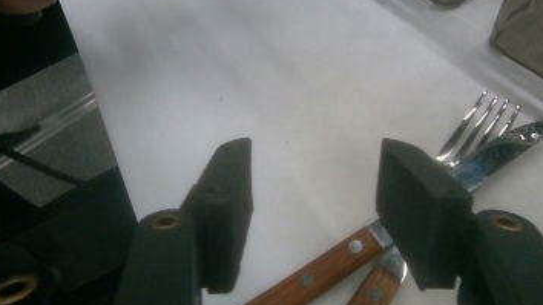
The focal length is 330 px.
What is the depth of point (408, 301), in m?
0.148
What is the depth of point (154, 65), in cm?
26.4
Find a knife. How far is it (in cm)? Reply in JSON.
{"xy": [519, 138], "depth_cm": 16.0}
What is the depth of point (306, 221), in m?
0.177
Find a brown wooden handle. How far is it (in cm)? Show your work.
Pixel: (306, 284)
Edge pixels: (292, 275), (309, 300)
Size in pixels = sqrt((309 - 292)^2 + (300 - 275)^2) = 30 px
True size ≈ 1.3 cm
Distance = focal length * true size / size in pixels = 330 * 1.3 / 30 = 14.3 cm
